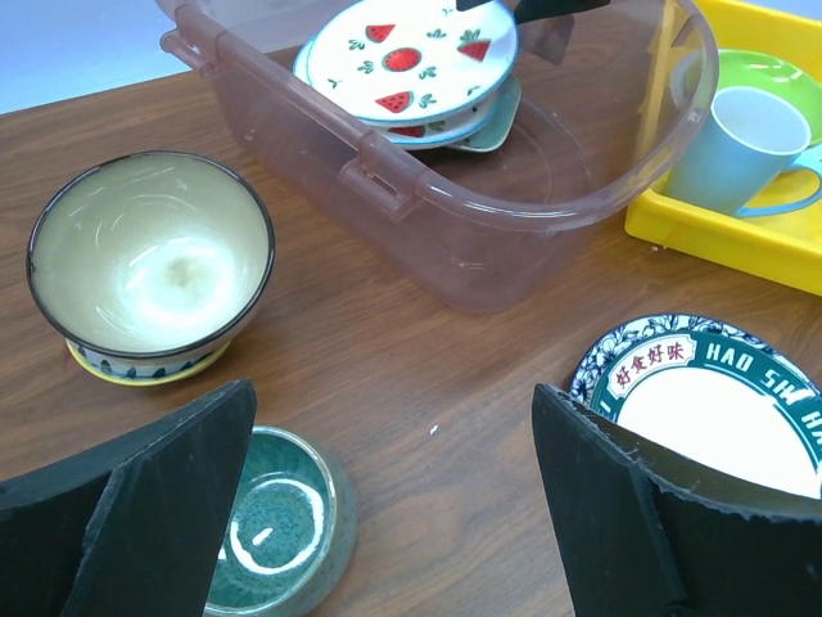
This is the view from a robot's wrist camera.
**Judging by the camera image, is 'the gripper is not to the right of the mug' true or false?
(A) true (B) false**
A

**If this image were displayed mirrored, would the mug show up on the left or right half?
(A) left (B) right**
A

